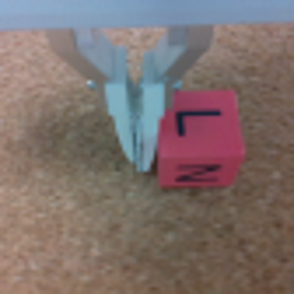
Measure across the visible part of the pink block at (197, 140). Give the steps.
Real size ≈ 3.8 cm
Edges: (159, 140), (243, 140)
Apparent size = 243 - 159 = 84 px
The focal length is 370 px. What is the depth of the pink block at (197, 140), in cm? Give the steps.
Distance from the camera = focal length × real size / apparent size = 370 × 3.8 / 84 = 16.7 cm
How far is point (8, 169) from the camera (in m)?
0.193
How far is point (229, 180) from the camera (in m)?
0.188
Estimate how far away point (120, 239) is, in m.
0.172
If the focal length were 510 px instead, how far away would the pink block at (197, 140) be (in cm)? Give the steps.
Distance from the camera = focal length × real size / apparent size = 510 × 3.8 / 84 = 23.1 cm
